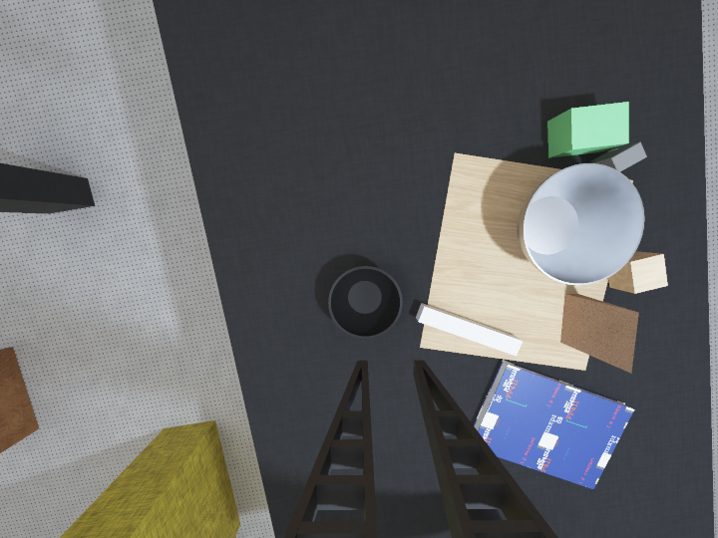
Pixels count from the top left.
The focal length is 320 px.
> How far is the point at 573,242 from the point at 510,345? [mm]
179
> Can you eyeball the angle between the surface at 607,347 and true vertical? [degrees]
11
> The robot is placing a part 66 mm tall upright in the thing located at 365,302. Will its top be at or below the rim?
no
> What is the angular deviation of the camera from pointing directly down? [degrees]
8
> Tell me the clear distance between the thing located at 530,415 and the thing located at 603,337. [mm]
57
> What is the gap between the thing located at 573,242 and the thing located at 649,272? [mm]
33
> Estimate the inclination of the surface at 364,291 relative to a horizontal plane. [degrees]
0
